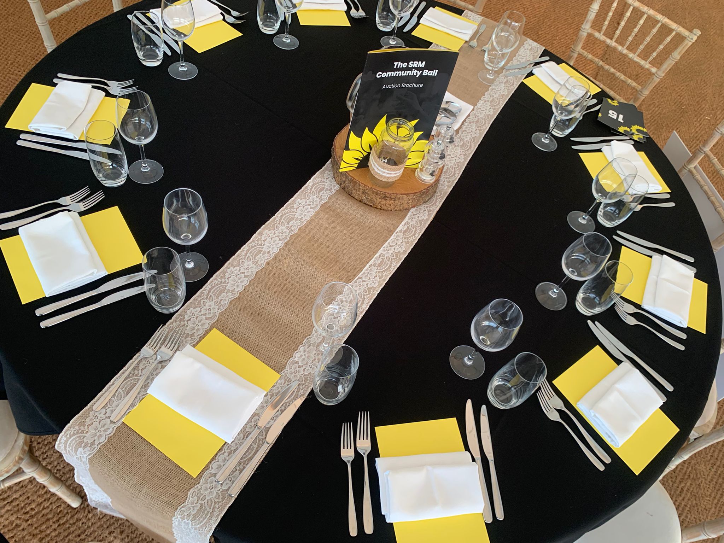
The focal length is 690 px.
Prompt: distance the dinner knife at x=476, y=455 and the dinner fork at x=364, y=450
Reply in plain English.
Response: About 7.1 in apart.

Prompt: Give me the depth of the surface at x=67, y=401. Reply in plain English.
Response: The camera is 41.7 in from the surface at x=67, y=401.

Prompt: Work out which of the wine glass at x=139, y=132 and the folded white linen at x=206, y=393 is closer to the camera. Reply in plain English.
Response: The folded white linen is in front.

